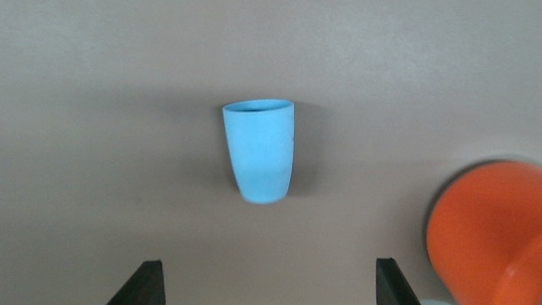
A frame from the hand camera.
Suppose you drive the end effector forward by 0.07 m. Would you still come up short of the orange can near (x=508, y=228)? True or false? -> True.
How far apart sideways are the gripper tips and the cup near (x=259, y=125), and in what direction? -> Left by 0.022 m.
Would the jaws have to travel up or down in the wrist-cam image to be aimed directly at the cup near (x=259, y=125)? -> Up.
How far forward of the tool tip is the cup near (x=259, y=125), along the tool axis? -> ~0.210 m.
How much lateral travel brings the tool tip in line with the orange can near (x=508, y=228)? -> Right by 0.194 m.
